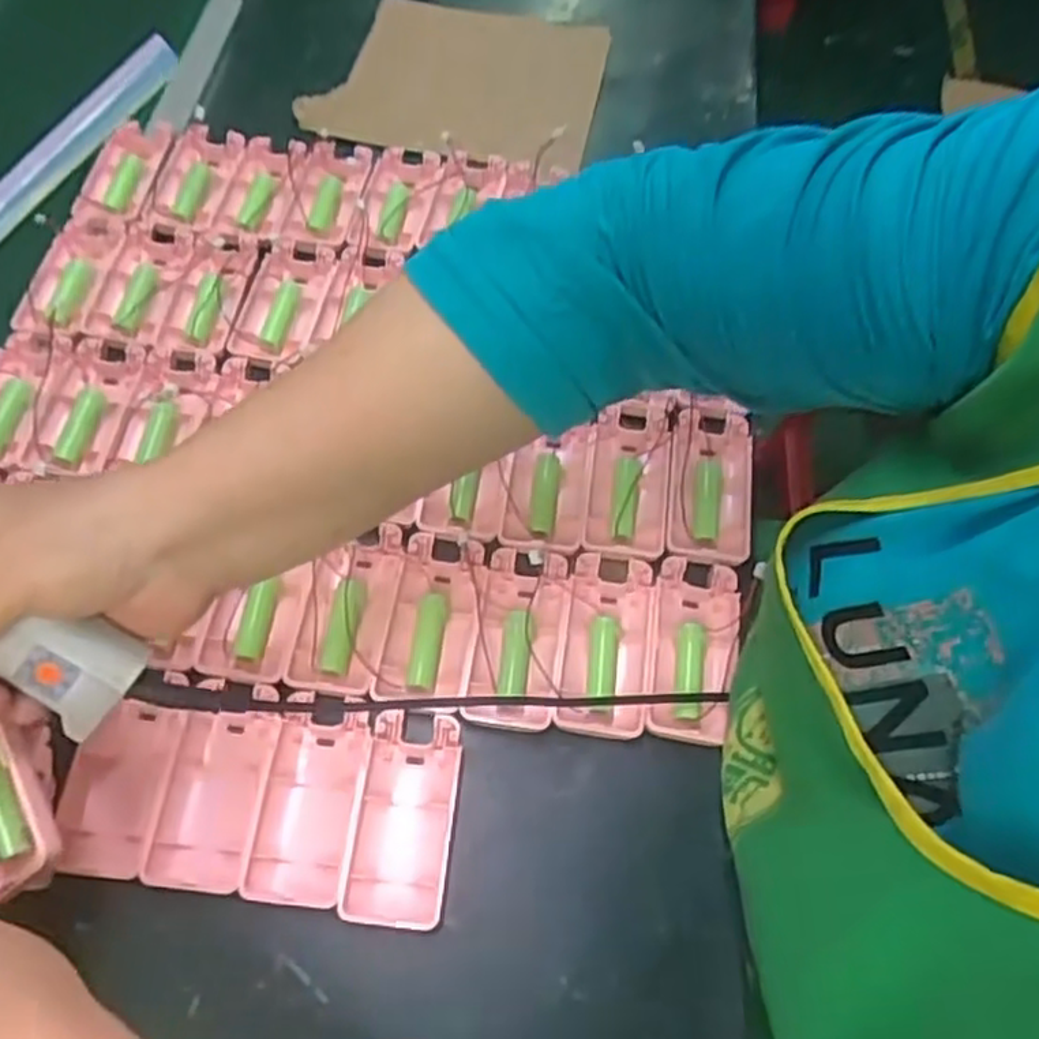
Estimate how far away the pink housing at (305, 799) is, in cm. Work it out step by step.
Opposite edges: (347, 715), (306, 908)
Actual span ≈ 9.4 cm
Span in pixels = √((347 - 306)² + (908 - 715)²) = 197 px
Focal length ≈ 870 px
Distance from the camera = focal length × actual span / span in pixels = 870 × 9.4 / 197 = 41.5 cm
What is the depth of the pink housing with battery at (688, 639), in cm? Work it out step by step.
Opposite edges: (702, 565), (689, 743)
Actual span ≈ 9.1 cm
Span in pixels = √((702 - 689)² + (743 - 565)²) = 178 px
Distance from the camera = focal length × actual span / span in pixels = 870 × 9.1 / 178 = 44.5 cm
